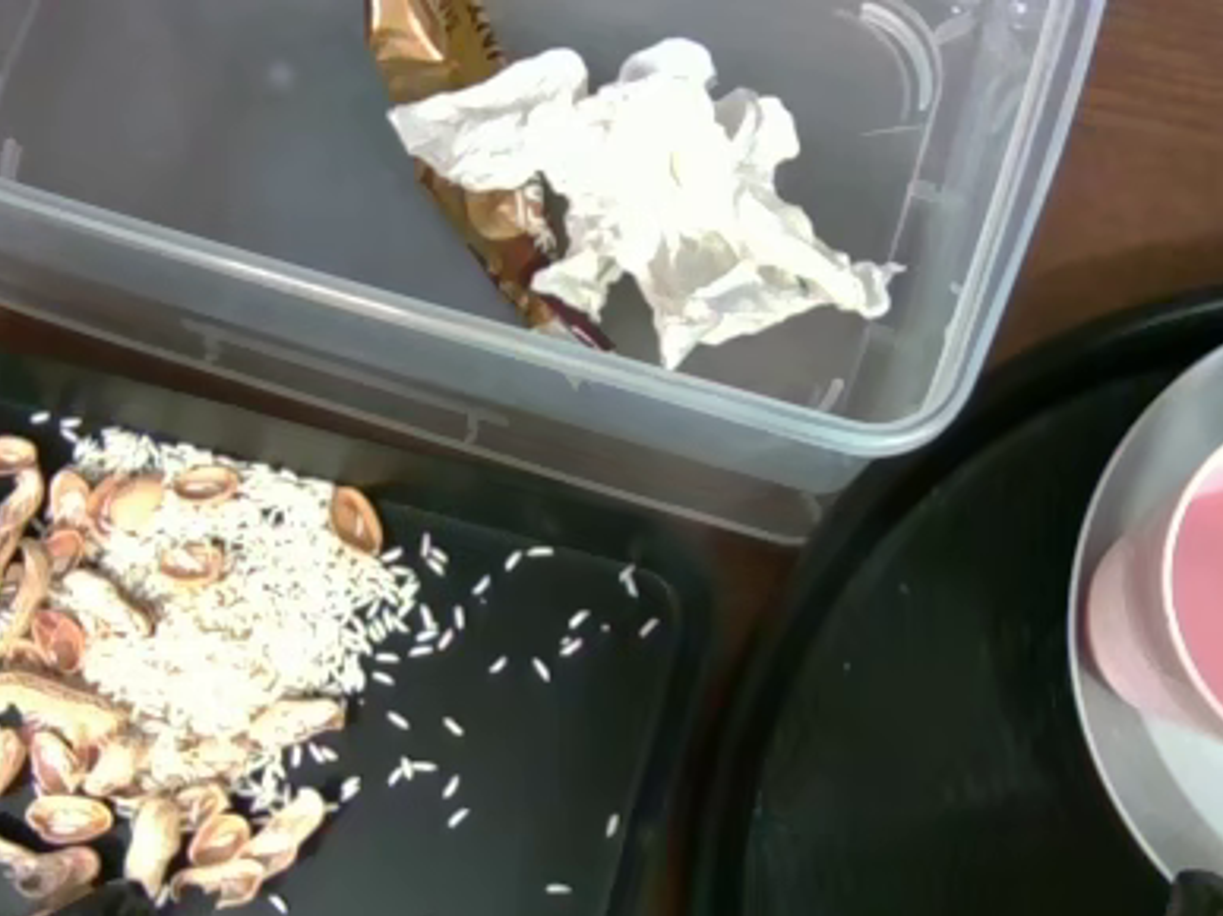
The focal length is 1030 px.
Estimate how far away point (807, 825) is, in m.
0.284
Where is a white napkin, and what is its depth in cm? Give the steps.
Pixel: (655, 159)
Endpoints: (548, 293), (763, 98)
Span in the image = sqrt((763 - 548)^2 + (293 - 98)^2) = 290 px
True span ≈ 8.0 cm
Depth = focal length * true span / span in the image = 1030 * 8.0 / 290 = 28.4 cm
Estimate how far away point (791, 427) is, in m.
0.199
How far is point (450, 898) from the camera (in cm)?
28.5
